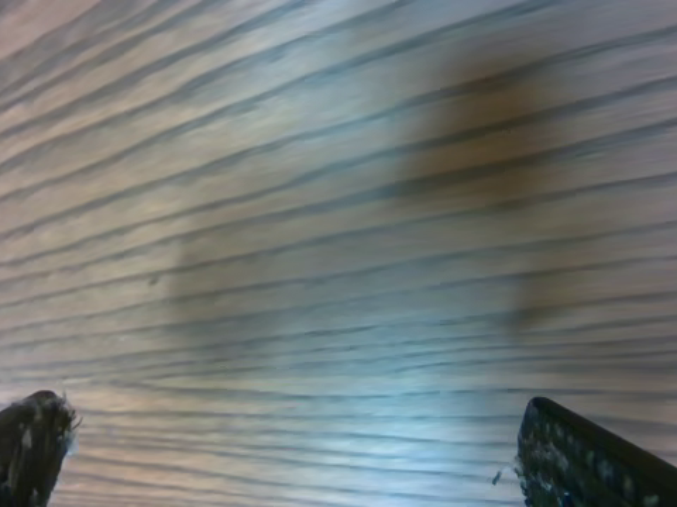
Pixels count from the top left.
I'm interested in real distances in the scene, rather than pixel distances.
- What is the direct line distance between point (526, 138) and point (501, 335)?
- 4.9 centimeters
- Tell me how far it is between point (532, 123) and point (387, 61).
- 3.4 centimeters
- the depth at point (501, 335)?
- 12.0 centimeters
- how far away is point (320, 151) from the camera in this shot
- 11.1 centimeters
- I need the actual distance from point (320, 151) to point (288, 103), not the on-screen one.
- 1.4 centimeters
